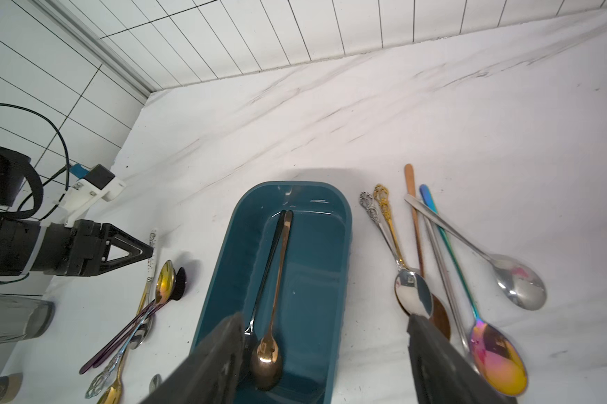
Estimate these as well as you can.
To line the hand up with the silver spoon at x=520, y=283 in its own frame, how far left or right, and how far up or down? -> Move the gripper 20.2 centimeters right and 9.6 centimeters down.
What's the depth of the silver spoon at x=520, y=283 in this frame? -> Around 24.2 centimeters.
